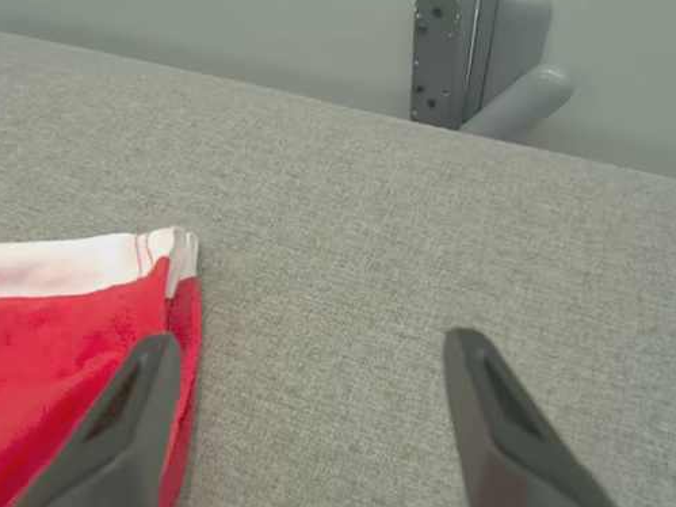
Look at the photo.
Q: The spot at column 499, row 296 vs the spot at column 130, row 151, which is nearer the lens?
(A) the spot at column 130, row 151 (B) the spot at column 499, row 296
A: B
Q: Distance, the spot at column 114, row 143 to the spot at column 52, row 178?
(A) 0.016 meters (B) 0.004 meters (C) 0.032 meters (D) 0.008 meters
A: C
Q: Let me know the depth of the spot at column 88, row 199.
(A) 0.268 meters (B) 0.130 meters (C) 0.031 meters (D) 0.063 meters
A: A
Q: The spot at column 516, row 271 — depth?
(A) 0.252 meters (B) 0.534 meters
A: A
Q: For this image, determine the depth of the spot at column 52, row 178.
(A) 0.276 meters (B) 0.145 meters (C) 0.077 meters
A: A
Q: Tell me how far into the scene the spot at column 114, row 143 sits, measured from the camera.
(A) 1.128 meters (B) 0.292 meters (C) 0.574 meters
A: B
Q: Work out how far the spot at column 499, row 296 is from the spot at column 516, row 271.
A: 0.014 meters.
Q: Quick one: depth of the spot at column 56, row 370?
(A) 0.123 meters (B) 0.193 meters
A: B
